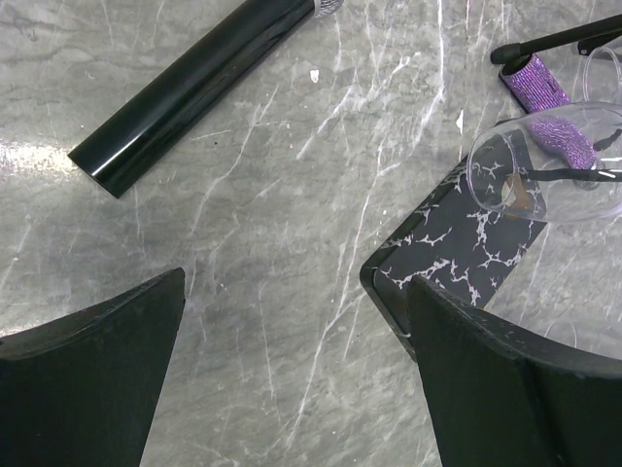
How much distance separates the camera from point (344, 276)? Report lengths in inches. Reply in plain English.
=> The camera sees point (344, 276) at a depth of 13.4 in.
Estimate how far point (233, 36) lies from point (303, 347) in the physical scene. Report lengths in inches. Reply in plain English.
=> The estimated distance from point (233, 36) to point (303, 347) is 9.5 in.
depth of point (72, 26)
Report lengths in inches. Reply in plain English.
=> The z-distance from the camera to point (72, 26) is 8.8 in.
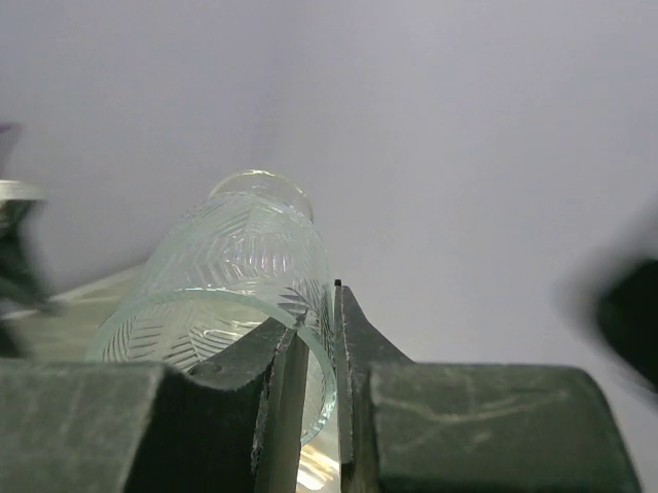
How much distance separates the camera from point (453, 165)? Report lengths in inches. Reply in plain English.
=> The camera sees point (453, 165) at a depth of 21.5 in.
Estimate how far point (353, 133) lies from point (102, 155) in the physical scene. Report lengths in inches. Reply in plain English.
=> The estimated distance from point (353, 133) to point (102, 155) is 14.8 in.
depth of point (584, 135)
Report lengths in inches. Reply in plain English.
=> The z-distance from the camera to point (584, 135) is 17.6 in.
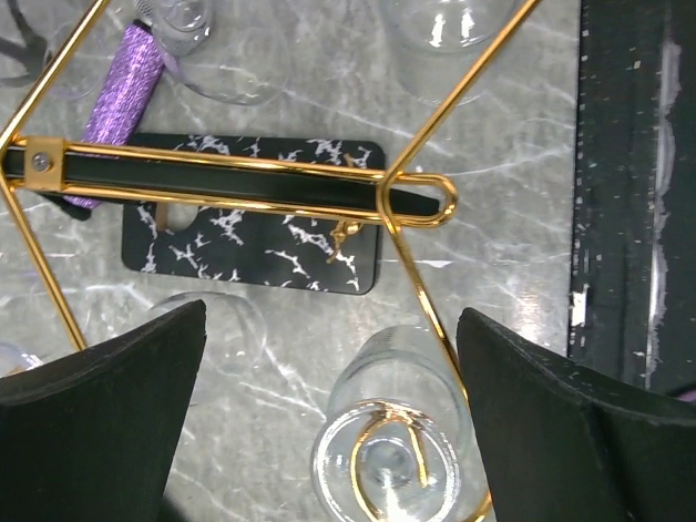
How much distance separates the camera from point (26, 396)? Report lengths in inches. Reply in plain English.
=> The camera sees point (26, 396) at a depth of 2.8 in.
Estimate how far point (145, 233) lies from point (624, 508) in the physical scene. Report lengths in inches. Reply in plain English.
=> The estimated distance from point (145, 233) to point (624, 508) is 17.8 in.
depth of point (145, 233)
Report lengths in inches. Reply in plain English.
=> The z-distance from the camera to point (145, 233) is 17.2 in.
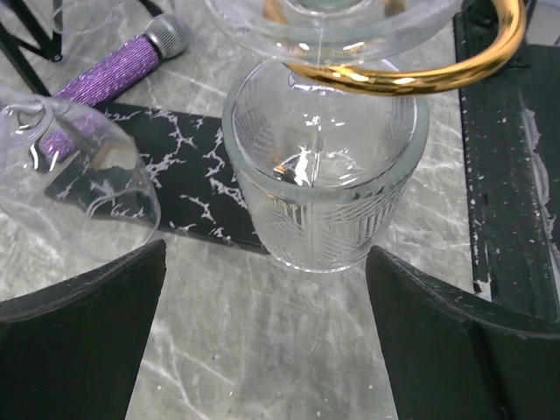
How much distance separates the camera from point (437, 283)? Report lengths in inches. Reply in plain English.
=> The camera sees point (437, 283) at a depth of 3.9 in.
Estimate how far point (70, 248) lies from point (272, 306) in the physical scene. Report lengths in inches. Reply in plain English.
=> The estimated distance from point (70, 248) to point (272, 306) is 8.2 in.
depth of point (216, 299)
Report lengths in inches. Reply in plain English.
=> The z-distance from the camera to point (216, 299) is 11.9 in.
